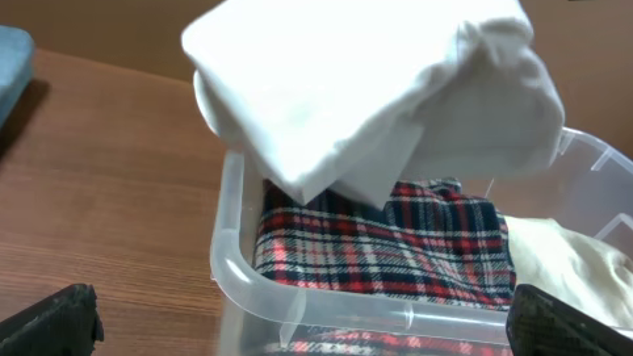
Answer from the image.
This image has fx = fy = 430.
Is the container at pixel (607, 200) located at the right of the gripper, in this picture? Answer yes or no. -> Yes.
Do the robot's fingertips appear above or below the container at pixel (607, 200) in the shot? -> Below.
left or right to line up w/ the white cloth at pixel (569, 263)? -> Right.
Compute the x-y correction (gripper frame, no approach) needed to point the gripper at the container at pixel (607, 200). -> 296 millimeters right; 152 millimeters down.
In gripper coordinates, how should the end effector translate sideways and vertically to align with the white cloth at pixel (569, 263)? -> 216 millimeters right; 162 millimeters down.
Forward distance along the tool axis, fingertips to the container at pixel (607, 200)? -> Approximately 285 millimeters.
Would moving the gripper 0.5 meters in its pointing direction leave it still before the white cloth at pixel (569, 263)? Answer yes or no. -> No.
